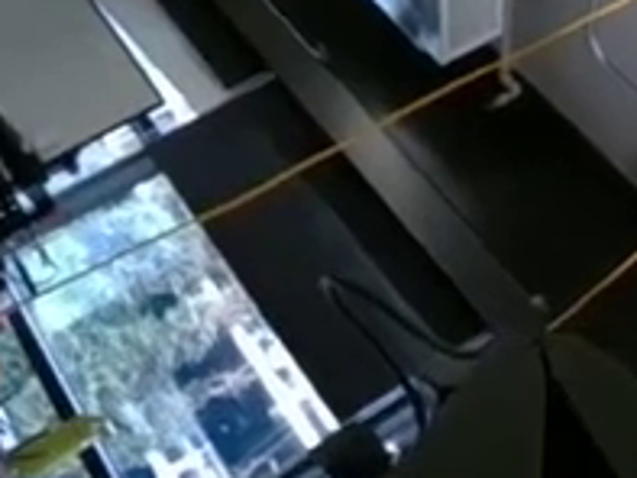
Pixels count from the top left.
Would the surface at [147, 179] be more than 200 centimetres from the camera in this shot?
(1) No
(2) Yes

2

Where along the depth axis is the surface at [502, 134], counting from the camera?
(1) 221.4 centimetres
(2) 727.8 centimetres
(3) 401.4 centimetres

3

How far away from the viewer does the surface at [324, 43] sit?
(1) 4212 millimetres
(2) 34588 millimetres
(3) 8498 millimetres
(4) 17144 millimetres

1

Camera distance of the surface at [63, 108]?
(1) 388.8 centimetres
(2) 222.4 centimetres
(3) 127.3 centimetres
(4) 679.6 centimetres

1

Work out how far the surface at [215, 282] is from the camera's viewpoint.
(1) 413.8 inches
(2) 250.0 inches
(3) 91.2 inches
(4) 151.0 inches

4

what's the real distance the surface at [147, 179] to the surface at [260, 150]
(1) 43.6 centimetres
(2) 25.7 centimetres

1

